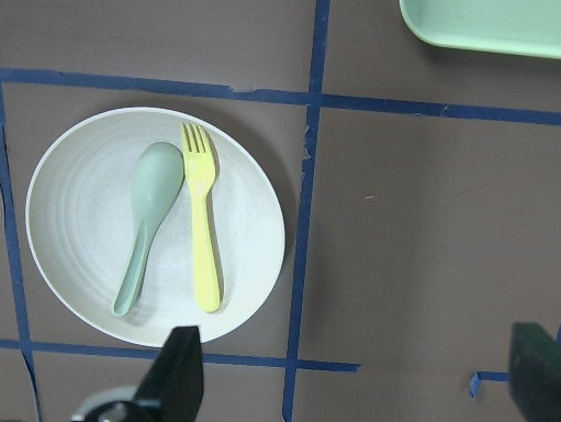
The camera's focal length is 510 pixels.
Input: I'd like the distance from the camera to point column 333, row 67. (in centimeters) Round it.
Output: 38cm
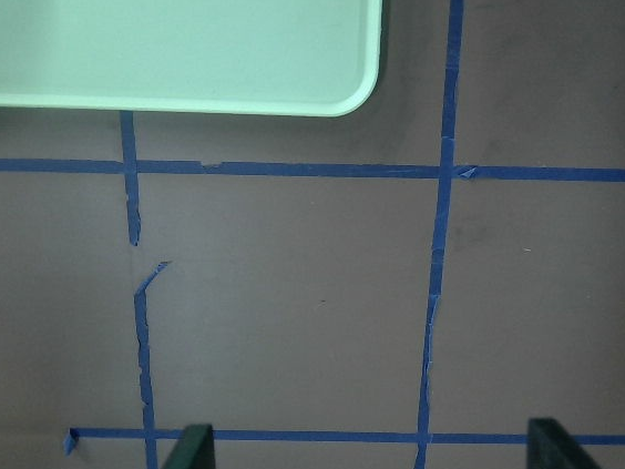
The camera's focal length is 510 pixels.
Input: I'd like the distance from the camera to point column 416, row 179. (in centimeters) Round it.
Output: 40cm
